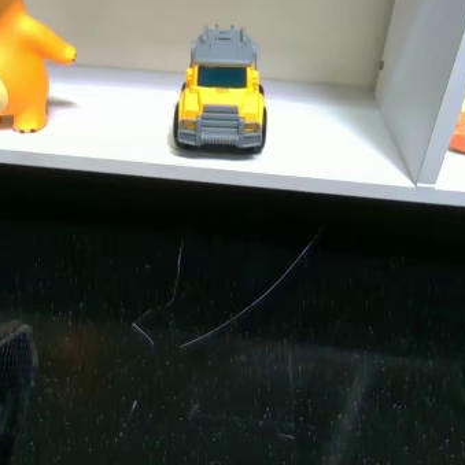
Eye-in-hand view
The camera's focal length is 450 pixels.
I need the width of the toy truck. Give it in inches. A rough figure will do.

2 inches

